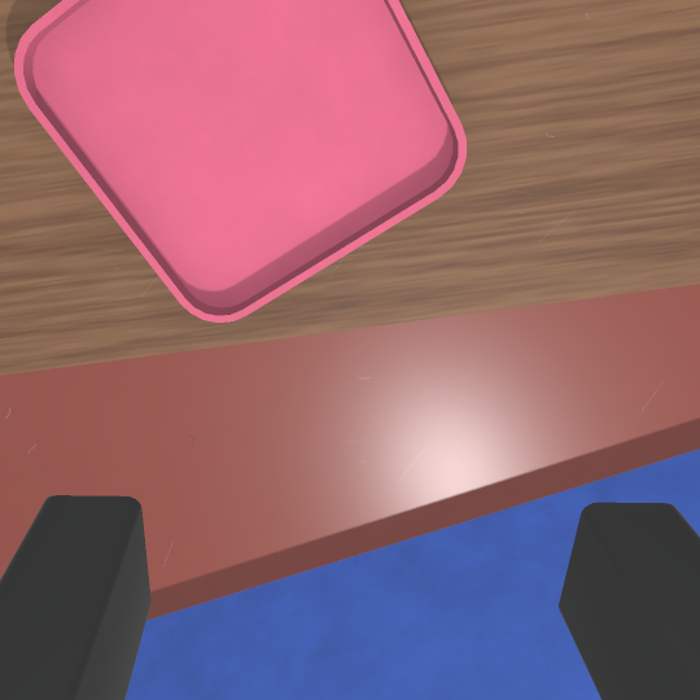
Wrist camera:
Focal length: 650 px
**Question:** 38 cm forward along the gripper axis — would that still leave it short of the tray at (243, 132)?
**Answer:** no

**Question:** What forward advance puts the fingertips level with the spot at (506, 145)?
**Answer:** approximately 30.0 cm

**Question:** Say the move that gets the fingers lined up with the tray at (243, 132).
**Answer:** left by 3.9 cm, up by 2.7 cm

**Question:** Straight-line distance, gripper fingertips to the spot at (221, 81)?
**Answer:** approximately 30.4 cm

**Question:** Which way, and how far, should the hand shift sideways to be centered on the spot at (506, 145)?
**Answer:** right by 10.6 cm

